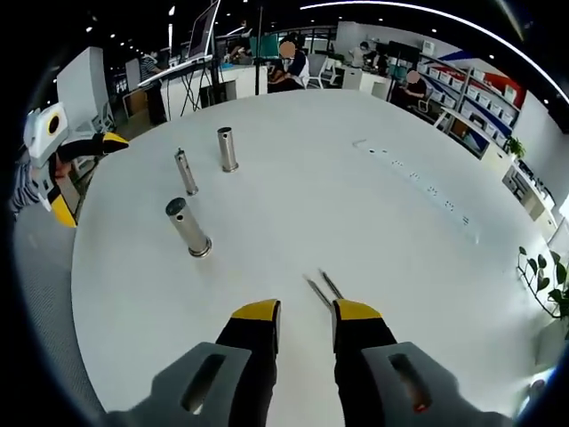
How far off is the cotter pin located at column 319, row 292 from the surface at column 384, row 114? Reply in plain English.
Close to 0.646 meters.
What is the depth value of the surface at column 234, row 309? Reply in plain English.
About 0.142 meters.
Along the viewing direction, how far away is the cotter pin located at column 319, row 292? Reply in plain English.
Estimated at 0.158 meters.
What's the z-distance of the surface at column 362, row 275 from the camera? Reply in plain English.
Somewhere near 0.170 meters.
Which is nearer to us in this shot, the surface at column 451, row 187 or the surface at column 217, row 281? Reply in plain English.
The surface at column 217, row 281.
